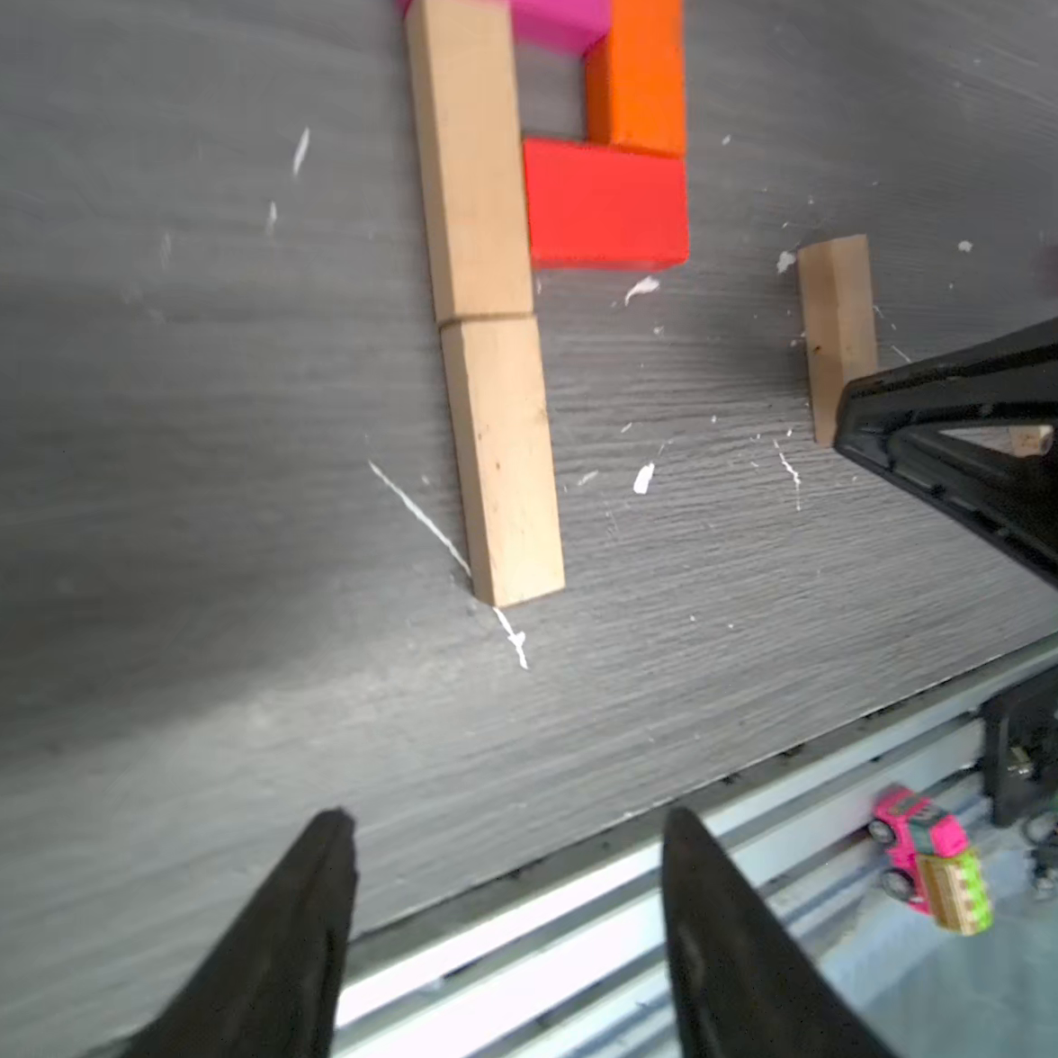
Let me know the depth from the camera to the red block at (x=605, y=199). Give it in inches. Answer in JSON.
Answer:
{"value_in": 7}
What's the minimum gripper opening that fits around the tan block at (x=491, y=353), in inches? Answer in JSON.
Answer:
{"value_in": 1}
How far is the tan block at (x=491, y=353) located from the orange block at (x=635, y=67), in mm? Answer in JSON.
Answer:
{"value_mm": 95}
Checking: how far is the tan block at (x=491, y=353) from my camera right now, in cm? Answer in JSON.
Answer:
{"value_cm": 17}
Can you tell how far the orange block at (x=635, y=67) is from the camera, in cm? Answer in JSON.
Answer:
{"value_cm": 18}
